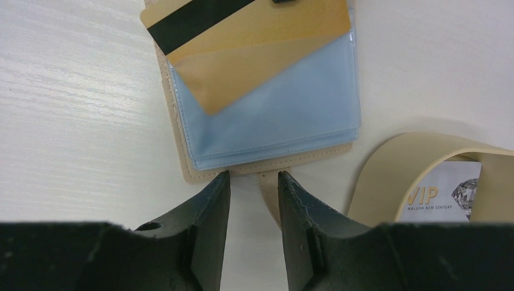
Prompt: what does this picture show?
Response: a black gripper reaches over a pale tabletop toward a tan-edged item with a light blue layer and an orange-brown, black-striped piece on top, with an open tan container holding a white printed label or card on the right.

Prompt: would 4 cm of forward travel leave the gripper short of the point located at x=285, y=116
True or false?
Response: false

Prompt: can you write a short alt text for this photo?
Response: black gripper fingers above a light table with a blue and tan item and an open tan container.

